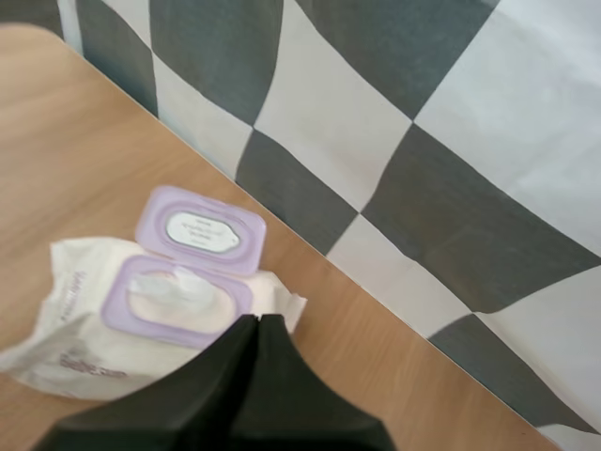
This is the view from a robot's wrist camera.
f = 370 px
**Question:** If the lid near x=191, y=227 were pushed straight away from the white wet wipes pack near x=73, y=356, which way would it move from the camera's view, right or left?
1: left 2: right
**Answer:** 2

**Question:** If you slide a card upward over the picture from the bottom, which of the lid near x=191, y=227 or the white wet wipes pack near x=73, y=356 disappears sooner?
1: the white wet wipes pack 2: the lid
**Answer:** 1

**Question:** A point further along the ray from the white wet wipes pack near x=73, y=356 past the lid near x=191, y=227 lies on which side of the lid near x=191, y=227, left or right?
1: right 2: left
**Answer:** 1

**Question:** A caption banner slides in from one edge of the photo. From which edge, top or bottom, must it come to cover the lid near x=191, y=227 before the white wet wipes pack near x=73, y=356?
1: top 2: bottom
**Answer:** 1

